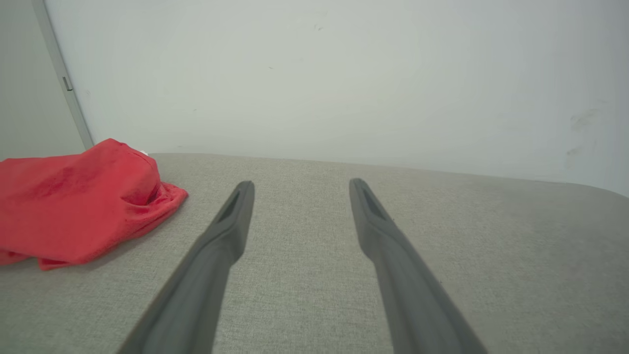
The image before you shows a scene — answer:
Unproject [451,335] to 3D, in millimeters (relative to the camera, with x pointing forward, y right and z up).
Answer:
(48, 29, -35)

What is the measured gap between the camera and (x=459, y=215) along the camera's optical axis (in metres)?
0.342

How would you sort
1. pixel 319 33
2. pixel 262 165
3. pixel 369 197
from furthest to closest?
1. pixel 319 33
2. pixel 262 165
3. pixel 369 197

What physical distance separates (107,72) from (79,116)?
0.550 ft

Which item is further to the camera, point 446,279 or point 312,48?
point 312,48

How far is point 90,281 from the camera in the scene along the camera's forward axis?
0.223m

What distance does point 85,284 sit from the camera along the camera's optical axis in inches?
8.67

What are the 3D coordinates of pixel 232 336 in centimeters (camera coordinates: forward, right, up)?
(19.2, -6.5, -13.7)

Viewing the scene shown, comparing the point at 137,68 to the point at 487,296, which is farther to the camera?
the point at 137,68

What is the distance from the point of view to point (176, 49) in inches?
22.60

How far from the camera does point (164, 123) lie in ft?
2.170

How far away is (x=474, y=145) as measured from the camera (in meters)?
0.656

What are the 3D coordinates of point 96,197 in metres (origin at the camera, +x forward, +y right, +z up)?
(0.271, -0.251, -0.035)

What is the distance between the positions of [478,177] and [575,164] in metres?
0.488

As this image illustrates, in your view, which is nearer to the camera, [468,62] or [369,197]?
[369,197]

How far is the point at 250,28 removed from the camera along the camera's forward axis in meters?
0.550

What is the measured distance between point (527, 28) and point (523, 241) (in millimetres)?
520

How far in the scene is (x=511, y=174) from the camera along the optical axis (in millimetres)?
689

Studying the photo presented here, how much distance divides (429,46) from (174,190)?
60.3cm

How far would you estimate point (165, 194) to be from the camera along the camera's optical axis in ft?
1.060

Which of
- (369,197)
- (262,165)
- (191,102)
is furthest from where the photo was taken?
(191,102)

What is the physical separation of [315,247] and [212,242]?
0.710 ft

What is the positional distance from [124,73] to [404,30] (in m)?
0.699
